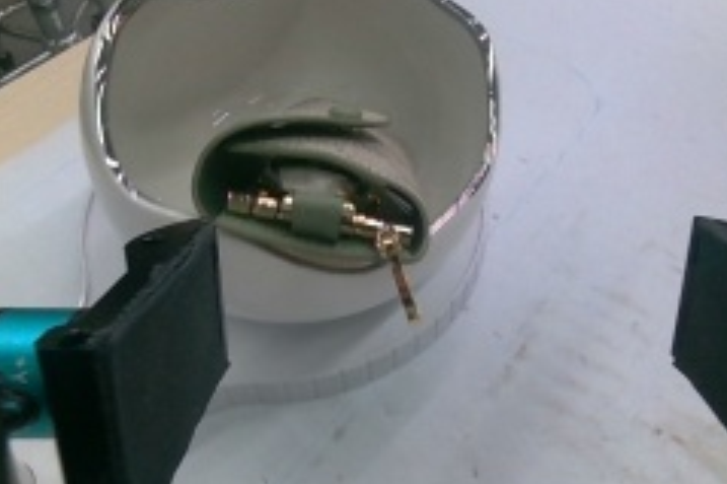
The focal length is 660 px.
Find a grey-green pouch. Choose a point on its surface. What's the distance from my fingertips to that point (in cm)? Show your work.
Where the fingertips would meet: at (449, 296), depth ~ 11.4 cm
Grey-green pouch: at (305, 184), depth ~ 17.0 cm
Ahead = object depth - fingertip depth = 17.0 - 11.4 = 5.6 cm
Right of the fingertips ~ -3.2 cm
Down from the fingertips ~ -2.5 cm
Total distance = sqrt(ahead**2 + right**2 + down**2) = sqrt(5.6**2 + (-3.2)**2 + (-2.5)**2) = 6.9 cm
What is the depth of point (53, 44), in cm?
118.8
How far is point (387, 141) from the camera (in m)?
0.19
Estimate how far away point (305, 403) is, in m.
0.24
